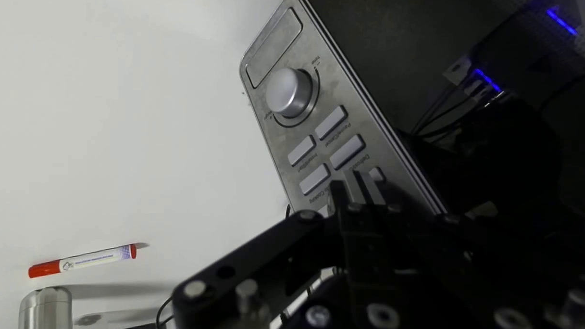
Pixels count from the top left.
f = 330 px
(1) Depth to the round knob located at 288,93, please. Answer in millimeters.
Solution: 206 mm
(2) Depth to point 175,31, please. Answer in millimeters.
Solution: 246 mm
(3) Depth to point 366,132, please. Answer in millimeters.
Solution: 176 mm
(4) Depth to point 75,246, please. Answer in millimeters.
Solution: 452 mm
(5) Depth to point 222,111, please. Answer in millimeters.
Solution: 335 mm
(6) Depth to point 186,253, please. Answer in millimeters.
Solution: 604 mm
